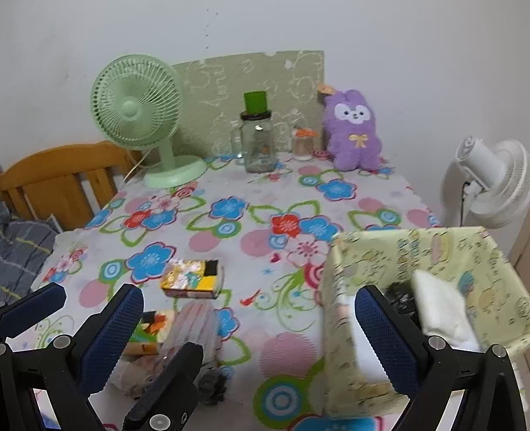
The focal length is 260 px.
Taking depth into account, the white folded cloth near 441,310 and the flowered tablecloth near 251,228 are 312 mm apart.
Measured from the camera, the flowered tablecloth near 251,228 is 428 mm away.
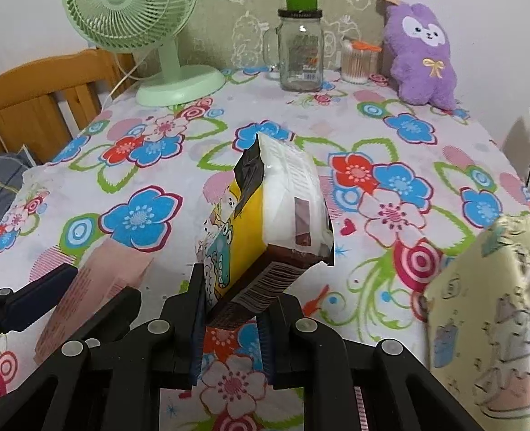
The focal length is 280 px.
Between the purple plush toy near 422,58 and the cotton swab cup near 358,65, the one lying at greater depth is the cotton swab cup.
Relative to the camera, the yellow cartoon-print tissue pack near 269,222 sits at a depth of 69 mm.
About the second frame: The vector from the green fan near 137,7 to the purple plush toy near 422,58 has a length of 454 mm.
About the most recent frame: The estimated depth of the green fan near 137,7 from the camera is 272 mm.
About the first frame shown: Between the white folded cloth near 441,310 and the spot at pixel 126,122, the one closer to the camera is the white folded cloth near 441,310.
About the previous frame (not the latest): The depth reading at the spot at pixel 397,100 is 618 mm.
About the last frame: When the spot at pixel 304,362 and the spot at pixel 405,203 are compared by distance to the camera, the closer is the spot at pixel 304,362.
